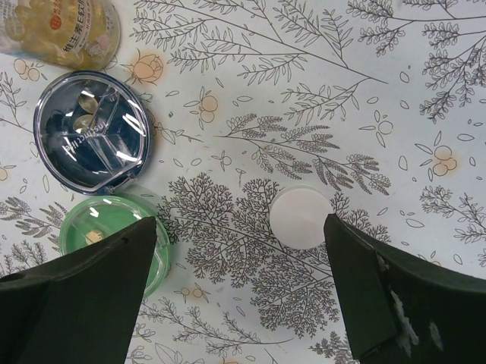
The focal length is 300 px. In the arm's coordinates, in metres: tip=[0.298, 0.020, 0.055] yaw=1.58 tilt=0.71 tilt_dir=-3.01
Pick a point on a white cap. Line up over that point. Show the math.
White cap: pixel (301, 208)
Where the gripper would land: (249, 203)
Gap right in the image: about 0.032 m
Gap up in the image: about 0.000 m
Image right, in the arm's axes = (cos(yaw), sin(yaw)) = (cos(1.58), sin(1.58)) = (-0.009, 1.000)
Image up, in the arm's axes = (-sin(yaw), cos(yaw)) = (-1.000, -0.009)
Move = gap right * image right + gap up * image up = 0.032 * (-0.009, 1.000) + 0.000 * (-1.000, -0.009) = (0.000, 0.032) m
New position = tip + move = (0.298, 0.020) + (0.000, 0.032) = (0.298, 0.052) m
Distance to move = sqrt(0.000^2 + 0.032^2) = 0.032 m
Lined up before moving (within 0.02 m)? 0.032 >= 0.02, so no
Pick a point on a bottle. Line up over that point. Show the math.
Bottle: pixel (70, 33)
Where the gripper would land: (249, 203)
Gap right in the image: about -0.084 m
Gap up in the image: about 0.093 m
Image right, in the arm's axes = (cos(yaw), sin(yaw)) = (cos(1.58), sin(1.58)) = (-0.009, 1.000)
Image up, in the arm's axes = (-sin(yaw), cos(yaw)) = (-1.000, -0.009)
Move = gap right * image right + gap up * image up = -0.084 * (-0.009, 1.000) + 0.093 * (-1.000, -0.009) = (-0.092, -0.085) m
New position = tip + move = (0.298, 0.020) + (-0.092, -0.085) = (0.206, -0.065) m
Distance to move = sqrt((-0.092)^2 + (-0.085)^2) = 0.125 m
Lined up before moving (within 0.02 m)? 0.125 >= 0.02, so no
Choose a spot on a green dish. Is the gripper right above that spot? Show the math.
Green dish: pixel (100, 216)
Where the gripper would land: (249, 203)
Gap right in the image: about -0.096 m
Gap up in the image: about -0.008 m
Image right, in the arm's axes = (cos(yaw), sin(yaw)) = (cos(1.58), sin(1.58)) = (-0.009, 1.000)
Image up, in the arm's axes = (-sin(yaw), cos(yaw)) = (-1.000, -0.009)
Move = gap right * image right + gap up * image up = -0.096 * (-0.009, 1.000) + (-0.008) * (-1.000, -0.009) = (0.009, -0.096) m
New position = tip + move = (0.298, 0.020) + (0.009, -0.096) = (0.307, -0.076) m
Distance to move = sqrt(0.009^2 + (-0.096)^2) = 0.096 m
Lined up (within 0.02 m)? 0.096 >= 0.02, so no
